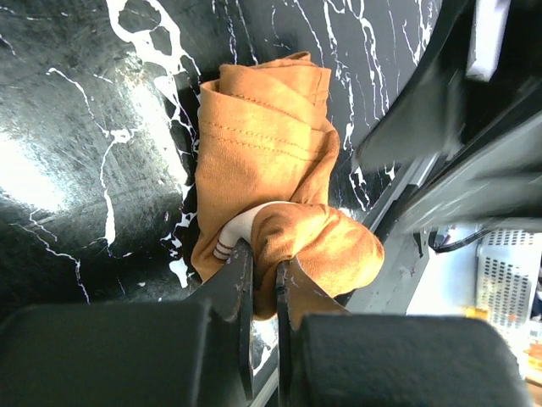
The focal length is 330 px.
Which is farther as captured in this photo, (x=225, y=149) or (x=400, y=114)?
(x=400, y=114)

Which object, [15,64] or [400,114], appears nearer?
[15,64]

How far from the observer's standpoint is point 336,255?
0.154 metres

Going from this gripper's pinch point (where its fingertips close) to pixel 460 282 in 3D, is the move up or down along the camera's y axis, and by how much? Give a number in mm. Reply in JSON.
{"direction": "down", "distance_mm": 125}

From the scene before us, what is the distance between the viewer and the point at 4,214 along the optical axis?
9.4 cm

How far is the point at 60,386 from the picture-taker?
0.030 metres

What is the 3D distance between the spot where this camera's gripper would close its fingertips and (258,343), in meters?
0.071

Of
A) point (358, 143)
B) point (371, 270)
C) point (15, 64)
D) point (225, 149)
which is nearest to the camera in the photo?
point (15, 64)

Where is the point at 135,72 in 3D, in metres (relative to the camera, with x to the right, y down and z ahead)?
(-0.049, -0.048, 0.118)

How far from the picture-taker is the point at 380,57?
26.9cm

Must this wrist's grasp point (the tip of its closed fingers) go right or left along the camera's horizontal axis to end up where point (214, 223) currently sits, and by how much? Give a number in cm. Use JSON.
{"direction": "left", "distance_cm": 2.2}

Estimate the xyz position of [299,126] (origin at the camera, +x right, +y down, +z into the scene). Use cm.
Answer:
(1.2, -3.5, 14.3)

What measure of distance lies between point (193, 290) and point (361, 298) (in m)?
0.223

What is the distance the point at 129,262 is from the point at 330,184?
14.6cm

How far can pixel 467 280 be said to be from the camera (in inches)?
26.68

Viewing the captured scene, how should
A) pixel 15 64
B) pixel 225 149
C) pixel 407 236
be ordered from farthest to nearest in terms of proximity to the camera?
1. pixel 407 236
2. pixel 225 149
3. pixel 15 64

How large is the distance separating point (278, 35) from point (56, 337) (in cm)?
17.6

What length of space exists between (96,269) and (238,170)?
0.209ft

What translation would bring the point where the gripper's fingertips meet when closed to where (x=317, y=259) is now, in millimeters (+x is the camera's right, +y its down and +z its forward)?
(22, 5, 0)

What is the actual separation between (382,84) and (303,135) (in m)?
0.167

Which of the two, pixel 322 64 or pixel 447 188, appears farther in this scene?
pixel 322 64

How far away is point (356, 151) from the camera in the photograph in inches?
9.81

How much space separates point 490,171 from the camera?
0.143m

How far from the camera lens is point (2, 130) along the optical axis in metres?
0.092

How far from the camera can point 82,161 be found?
0.108 m

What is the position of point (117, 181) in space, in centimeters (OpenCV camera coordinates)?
(-5.5, -0.9, 11.8)
